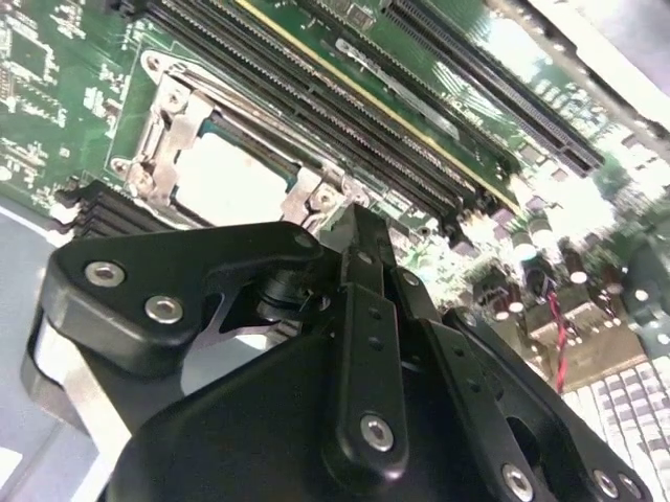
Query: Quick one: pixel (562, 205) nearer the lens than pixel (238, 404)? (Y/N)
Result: N.
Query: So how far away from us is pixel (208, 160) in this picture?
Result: 171 millimetres.
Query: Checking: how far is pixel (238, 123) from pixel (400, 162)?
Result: 65 millimetres.
